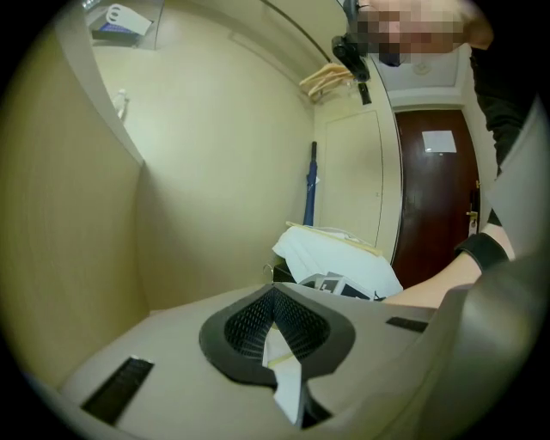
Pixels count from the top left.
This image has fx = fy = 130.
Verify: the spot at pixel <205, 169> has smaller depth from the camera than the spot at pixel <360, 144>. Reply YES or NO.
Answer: YES
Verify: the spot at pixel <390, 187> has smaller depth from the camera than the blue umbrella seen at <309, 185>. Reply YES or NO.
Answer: YES
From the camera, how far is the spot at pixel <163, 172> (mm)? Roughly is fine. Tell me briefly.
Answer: Approximately 344 millimetres.
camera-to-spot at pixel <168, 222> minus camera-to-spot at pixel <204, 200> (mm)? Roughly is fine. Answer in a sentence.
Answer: That's about -79 millimetres.
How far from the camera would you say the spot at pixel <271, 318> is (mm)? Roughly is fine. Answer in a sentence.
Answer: It's roughly 94 millimetres from the lens.
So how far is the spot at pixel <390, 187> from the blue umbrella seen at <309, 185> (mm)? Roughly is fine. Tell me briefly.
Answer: ~475 millimetres
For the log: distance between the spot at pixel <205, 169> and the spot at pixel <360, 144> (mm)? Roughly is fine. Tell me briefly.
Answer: Roughly 854 millimetres.
